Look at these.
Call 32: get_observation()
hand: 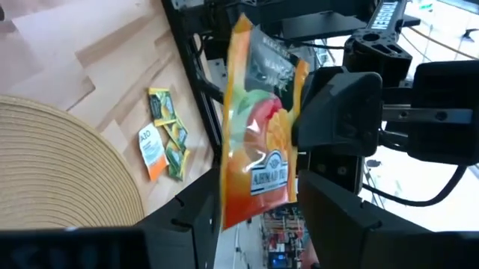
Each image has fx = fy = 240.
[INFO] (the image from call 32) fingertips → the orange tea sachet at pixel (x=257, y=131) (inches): 0.9
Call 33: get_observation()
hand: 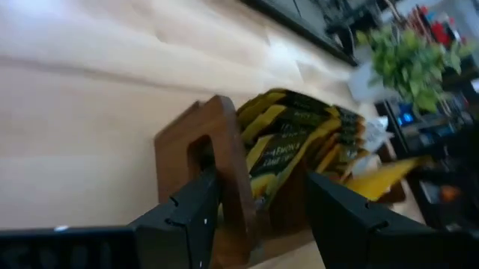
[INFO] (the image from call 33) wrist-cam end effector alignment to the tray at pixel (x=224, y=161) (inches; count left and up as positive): (0.7, 0.5)
